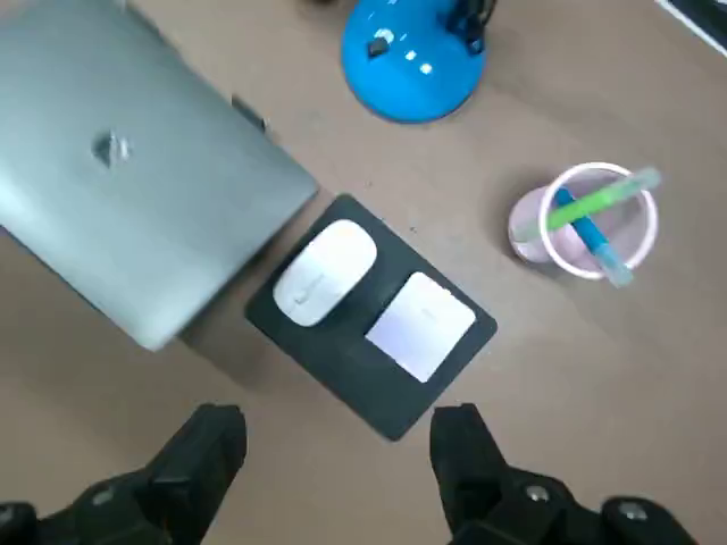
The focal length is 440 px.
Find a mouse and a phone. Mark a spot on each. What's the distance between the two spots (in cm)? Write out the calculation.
Mouse: pixel (326, 274), depth ≈ 39.4 cm
Phone: pixel (420, 324), depth ≈ 40.8 cm
Gap across the image ≈ 9.8 cm
Depth gap = 40.8 - 39.4 = 1.4 cm
Straight-line distance = √(gap across the image² + depth gap²) = √(9.8² + 1.4²) = 9.9 cm
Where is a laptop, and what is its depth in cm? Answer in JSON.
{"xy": [125, 169], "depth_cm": 35.6}
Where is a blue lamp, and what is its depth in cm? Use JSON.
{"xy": [409, 56], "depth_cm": 39.7}
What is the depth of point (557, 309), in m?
0.414
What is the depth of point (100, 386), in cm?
42.9
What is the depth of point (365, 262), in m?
0.397
